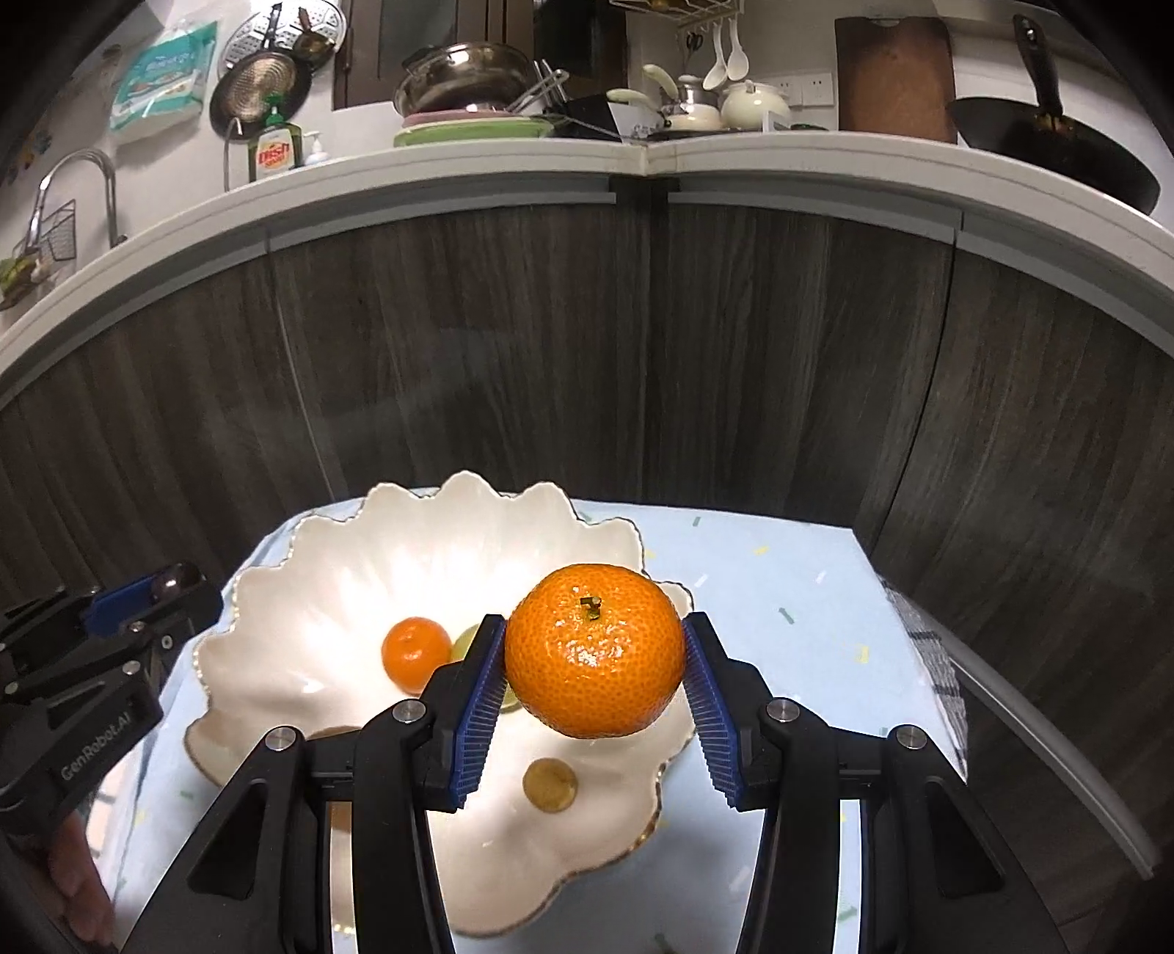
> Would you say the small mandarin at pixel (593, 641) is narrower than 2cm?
No
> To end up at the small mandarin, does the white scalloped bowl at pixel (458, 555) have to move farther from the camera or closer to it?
closer
